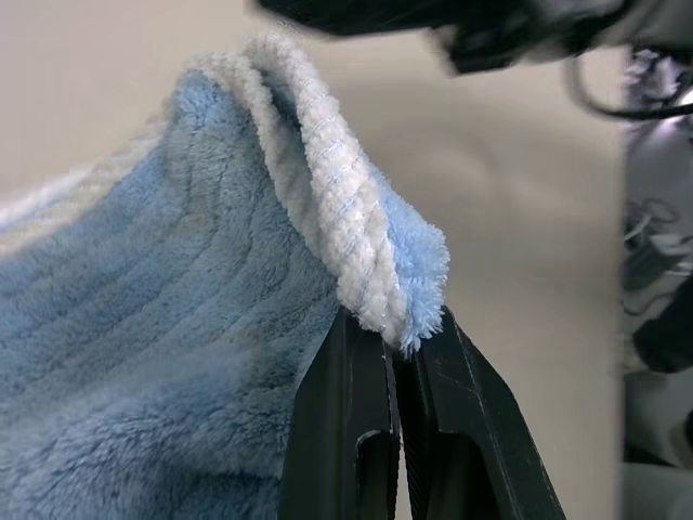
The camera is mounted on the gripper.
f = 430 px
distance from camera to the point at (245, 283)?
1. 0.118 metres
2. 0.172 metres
1

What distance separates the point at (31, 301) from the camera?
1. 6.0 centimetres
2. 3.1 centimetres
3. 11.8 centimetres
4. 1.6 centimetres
3

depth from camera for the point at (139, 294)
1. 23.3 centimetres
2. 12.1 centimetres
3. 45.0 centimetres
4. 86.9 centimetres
2

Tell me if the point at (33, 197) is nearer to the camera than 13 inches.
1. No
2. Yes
2

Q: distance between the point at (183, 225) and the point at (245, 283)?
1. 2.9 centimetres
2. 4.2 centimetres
1

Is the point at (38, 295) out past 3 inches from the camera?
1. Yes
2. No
1

